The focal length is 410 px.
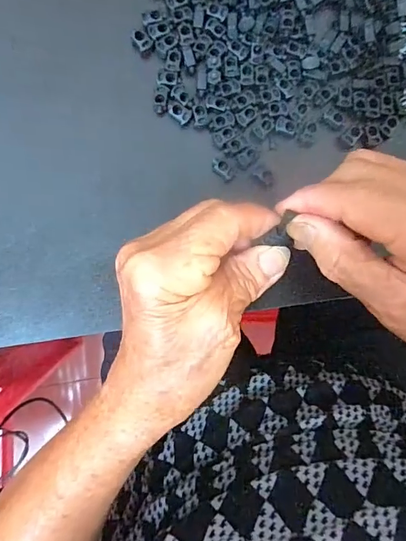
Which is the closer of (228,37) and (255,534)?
(255,534)

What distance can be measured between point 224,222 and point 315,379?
0.642 feet

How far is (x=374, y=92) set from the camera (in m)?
0.253

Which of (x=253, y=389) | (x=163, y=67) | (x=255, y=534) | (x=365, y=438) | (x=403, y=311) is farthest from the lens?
(x=253, y=389)

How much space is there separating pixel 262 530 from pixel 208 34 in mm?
284

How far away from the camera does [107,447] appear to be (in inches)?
7.65

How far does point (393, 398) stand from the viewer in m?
0.313

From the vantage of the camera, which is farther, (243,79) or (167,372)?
(243,79)

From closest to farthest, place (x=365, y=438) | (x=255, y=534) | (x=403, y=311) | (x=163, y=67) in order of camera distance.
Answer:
(x=403, y=311)
(x=255, y=534)
(x=163, y=67)
(x=365, y=438)

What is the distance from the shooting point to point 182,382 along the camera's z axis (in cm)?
17.8

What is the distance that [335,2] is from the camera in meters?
0.250

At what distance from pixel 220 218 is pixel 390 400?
22.2cm

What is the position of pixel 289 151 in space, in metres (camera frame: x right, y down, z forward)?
(0.057, -0.078, 0.261)

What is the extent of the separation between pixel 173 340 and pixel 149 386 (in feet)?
0.083

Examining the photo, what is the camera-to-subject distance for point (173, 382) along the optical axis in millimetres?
177

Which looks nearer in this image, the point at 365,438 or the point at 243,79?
the point at 243,79

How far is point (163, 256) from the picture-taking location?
0.534ft

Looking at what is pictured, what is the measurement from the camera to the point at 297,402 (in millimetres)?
304

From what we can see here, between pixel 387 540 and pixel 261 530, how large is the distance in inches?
2.38

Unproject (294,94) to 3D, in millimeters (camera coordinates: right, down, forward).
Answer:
(59, -113, 251)

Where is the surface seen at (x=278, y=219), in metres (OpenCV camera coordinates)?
(0.038, -0.025, 0.201)

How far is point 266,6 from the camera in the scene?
245mm

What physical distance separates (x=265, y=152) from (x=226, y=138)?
28 mm
